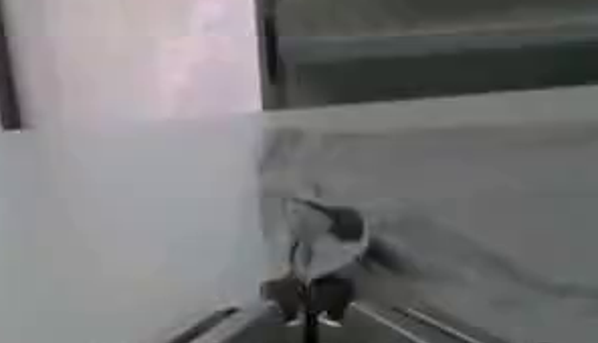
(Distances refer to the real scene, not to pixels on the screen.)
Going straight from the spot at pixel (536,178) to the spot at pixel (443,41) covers 718 mm.
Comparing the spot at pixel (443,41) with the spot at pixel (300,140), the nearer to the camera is the spot at pixel (300,140).
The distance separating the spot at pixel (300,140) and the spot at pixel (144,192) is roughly 132 mm.
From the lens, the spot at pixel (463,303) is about 306 mm away.
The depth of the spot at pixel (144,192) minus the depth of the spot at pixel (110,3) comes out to -1197 mm.
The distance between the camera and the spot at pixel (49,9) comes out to 1651 mm.
